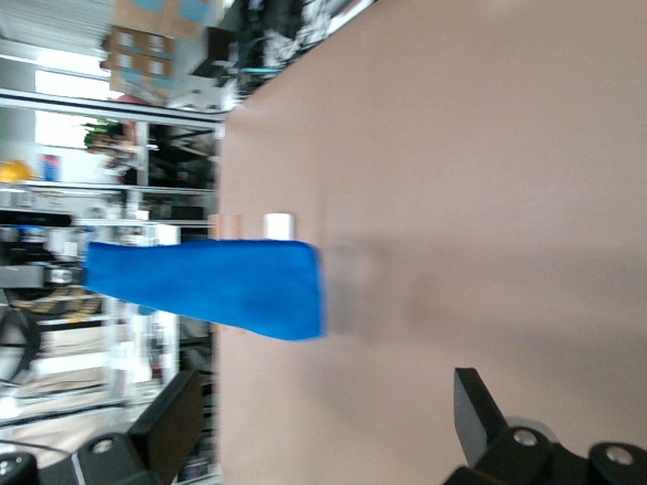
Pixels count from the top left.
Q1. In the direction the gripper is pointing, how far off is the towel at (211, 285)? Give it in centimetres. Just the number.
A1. 39.8

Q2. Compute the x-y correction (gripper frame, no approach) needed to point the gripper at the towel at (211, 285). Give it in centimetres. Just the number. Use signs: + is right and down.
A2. [-17.7, 7.1]

